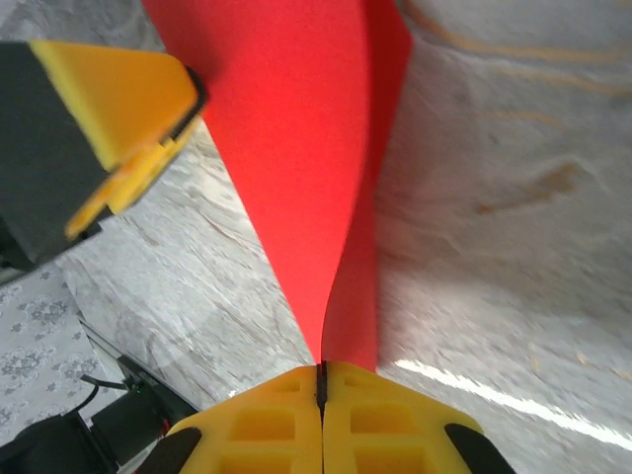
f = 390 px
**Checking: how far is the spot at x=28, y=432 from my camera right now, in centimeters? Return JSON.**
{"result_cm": 36.2}

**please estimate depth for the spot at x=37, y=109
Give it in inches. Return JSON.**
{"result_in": 3.8}

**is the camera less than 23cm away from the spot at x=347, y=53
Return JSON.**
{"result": true}

